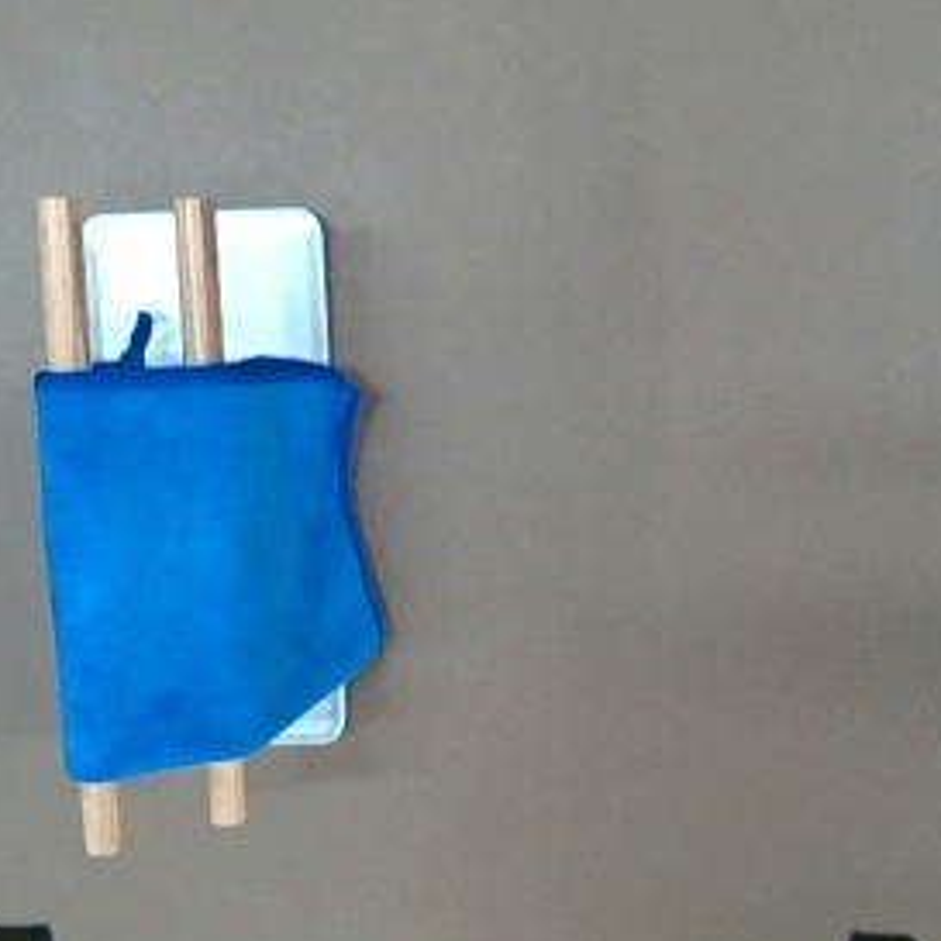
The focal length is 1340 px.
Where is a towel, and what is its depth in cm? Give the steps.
Location: (215, 604)
Opposite edges: (193, 366), (229, 760)
Span in the image = sqrt((229 - 193)**2 + (760 - 366)**2) = 396 px
Physical span ~ 14.9 cm
Depth = focal length * physical span / span in the image = 1340 * 14.9 / 396 = 50.4 cm
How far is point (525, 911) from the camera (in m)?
0.629
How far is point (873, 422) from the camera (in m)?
0.595
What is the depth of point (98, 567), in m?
0.474
